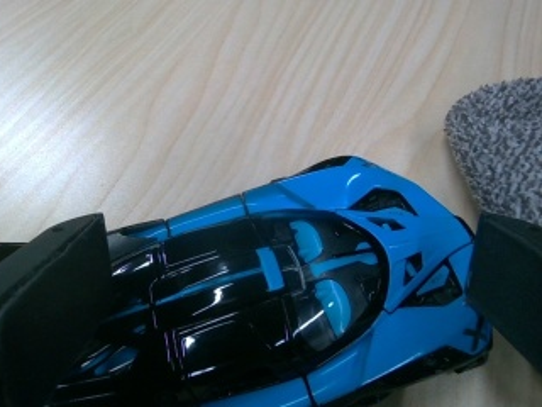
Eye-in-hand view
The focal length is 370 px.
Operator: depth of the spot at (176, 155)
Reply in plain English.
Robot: The depth of the spot at (176, 155) is 6.2in.
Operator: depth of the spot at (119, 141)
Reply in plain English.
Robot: The depth of the spot at (119, 141) is 6.5in.
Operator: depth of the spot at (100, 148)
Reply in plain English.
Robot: The depth of the spot at (100, 148) is 6.4in.
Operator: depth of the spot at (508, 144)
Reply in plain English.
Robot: The depth of the spot at (508, 144) is 5.3in.
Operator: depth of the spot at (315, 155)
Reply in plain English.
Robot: The depth of the spot at (315, 155) is 6.1in.
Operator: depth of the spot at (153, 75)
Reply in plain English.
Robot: The depth of the spot at (153, 75) is 7.4in.
